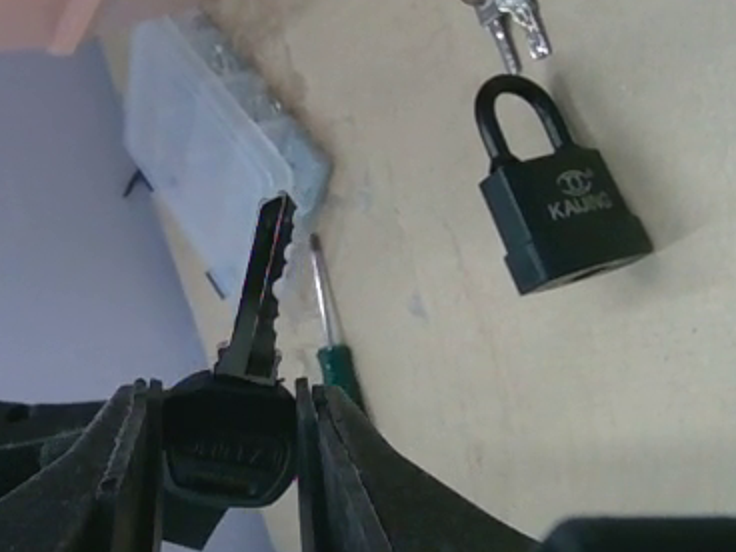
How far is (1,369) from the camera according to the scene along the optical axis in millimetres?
726

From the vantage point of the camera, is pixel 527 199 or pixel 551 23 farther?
pixel 551 23

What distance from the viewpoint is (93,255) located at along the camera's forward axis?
78.4 centimetres

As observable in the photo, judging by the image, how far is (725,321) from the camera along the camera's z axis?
34.5 centimetres

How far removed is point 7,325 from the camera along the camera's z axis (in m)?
0.734

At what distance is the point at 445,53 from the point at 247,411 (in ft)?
1.008

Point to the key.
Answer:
(249,325)

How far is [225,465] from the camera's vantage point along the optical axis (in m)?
0.146

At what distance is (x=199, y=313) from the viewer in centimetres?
77.3

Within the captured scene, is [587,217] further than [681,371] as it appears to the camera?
No

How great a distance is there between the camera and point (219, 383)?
0.478ft

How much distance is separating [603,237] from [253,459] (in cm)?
22.7

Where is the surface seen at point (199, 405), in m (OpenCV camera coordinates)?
(-0.029, 0.022, 0.144)

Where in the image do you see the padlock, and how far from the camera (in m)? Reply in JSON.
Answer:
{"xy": [561, 197], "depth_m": 0.342}

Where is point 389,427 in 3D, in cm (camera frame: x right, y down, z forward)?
(1.1, 9.5, 56.2)

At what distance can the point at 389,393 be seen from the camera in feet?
1.802

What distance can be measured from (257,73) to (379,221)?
5.59 inches

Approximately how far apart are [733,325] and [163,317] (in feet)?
1.869

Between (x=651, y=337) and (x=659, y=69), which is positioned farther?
(x=651, y=337)
